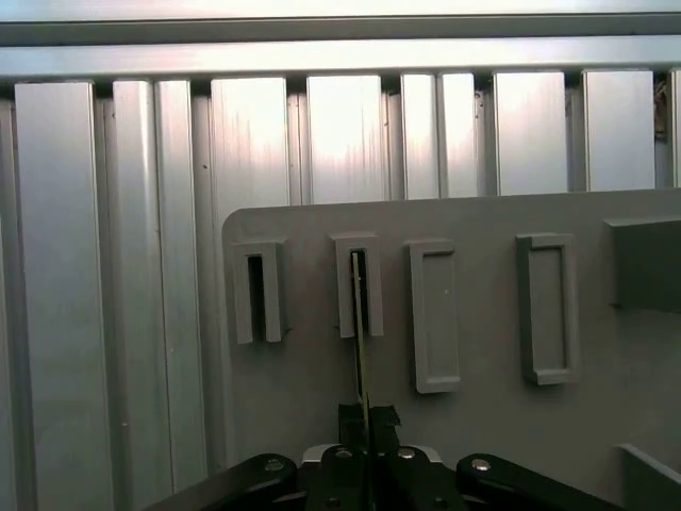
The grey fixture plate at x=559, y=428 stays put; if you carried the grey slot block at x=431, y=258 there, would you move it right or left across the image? Right.
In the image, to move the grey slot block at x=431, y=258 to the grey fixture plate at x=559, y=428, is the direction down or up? Down.
